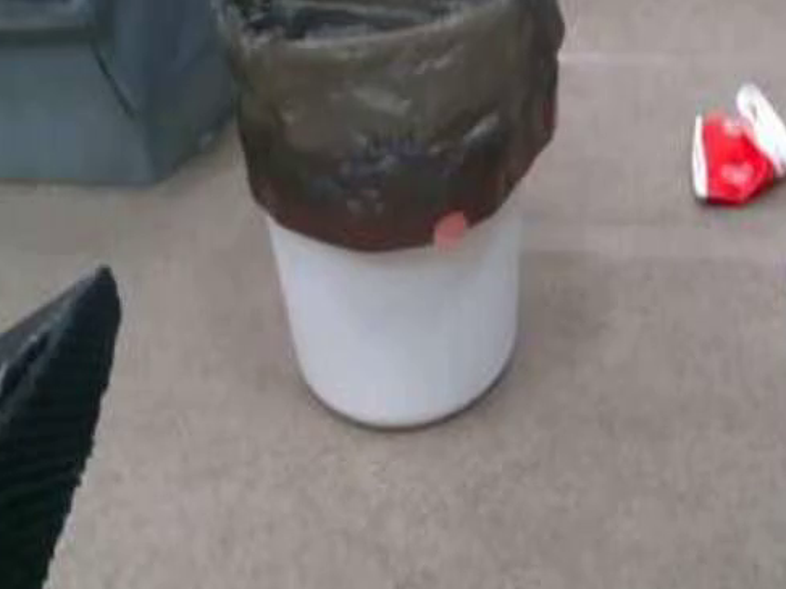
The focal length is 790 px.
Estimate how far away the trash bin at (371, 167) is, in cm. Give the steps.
Actual size ~ 23.7 cm
Edges: (250, 187), (550, 139)
Size in pixels = sqrt((550 - 250)**2 + (187 - 139)**2) = 304 px
Distance from the camera = focal length * actual size / size in pixels = 790 * 23.7 / 304 = 61.6 cm
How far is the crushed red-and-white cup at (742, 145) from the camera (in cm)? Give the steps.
Actual size ~ 11.7 cm
Edges: (692, 179), (781, 120)
Size in pixels = sqrt((781 - 692)**2 + (179 - 120)**2) = 107 px
Distance from the camera = focal length * actual size / size in pixels = 790 * 11.7 / 107 = 86.4 cm
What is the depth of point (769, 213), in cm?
86.0
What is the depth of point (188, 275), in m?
0.924
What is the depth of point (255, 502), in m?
0.640
